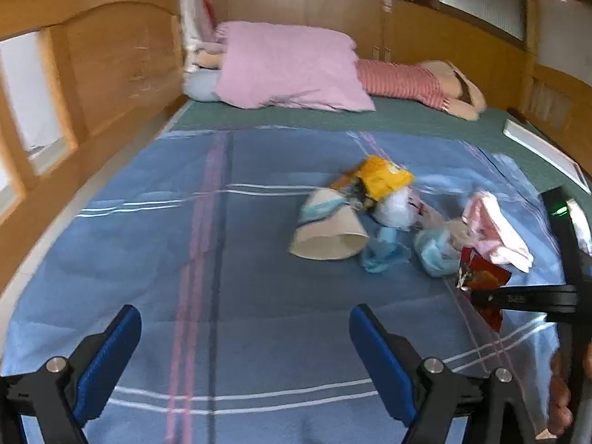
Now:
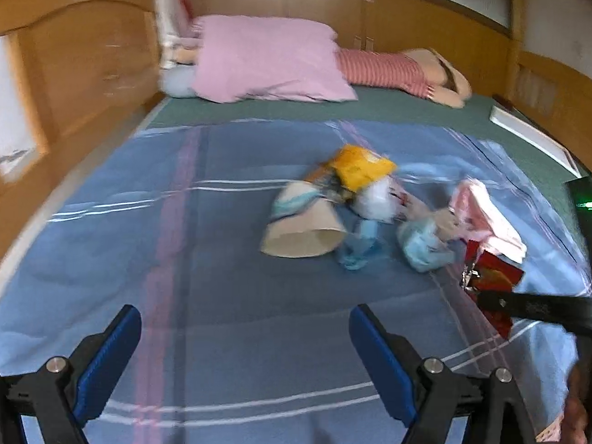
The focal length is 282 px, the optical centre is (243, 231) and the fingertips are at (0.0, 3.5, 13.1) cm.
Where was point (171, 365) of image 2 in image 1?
[204, 356]
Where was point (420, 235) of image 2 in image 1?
[435, 243]
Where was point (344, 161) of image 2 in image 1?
[367, 171]
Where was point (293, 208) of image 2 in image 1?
[320, 214]
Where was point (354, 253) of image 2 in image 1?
[376, 257]
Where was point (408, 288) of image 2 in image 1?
[423, 291]
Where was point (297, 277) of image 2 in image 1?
[323, 278]
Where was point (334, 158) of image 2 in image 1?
[357, 168]
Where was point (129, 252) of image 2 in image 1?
[158, 251]
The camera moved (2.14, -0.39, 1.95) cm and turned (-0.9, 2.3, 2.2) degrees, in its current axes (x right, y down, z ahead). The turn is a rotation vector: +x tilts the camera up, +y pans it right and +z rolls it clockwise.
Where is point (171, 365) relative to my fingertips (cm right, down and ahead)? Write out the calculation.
Match in image 1: (204, 356)
Lens distortion: too large to triangulate
Estimated depth ~ 22.4 cm
Right of the camera ~ -6.5 cm
Down from the camera ~ 11.8 cm
Offset = (right, down, depth) - fingertips = (-6.5, 11.8, 22.4) - (0.0, 3.5, 13.1) = (-6.5, 8.3, 9.3) cm
Between the fingers? no
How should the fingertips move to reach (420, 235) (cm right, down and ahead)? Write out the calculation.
Match in image 1: (435, 243)
Lens distortion: too large to triangulate
Estimated depth ~ 25.9 cm
Right of the camera ~ 19.0 cm
Down from the camera ~ 0.4 cm
Offset = (right, down, depth) - fingertips = (19.0, 0.4, 25.9) - (0.0, 3.5, 13.1) = (19.0, -3.1, 12.8) cm
Between the fingers? no
